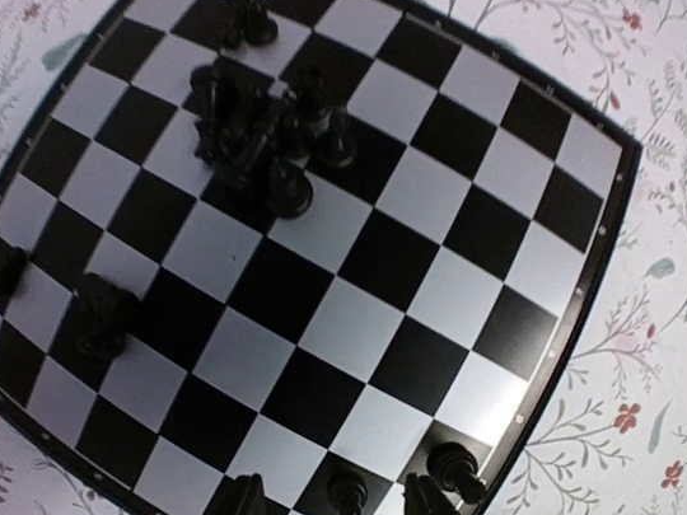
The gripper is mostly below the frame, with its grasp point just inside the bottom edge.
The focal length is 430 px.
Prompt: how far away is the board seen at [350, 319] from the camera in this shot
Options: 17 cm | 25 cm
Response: 17 cm

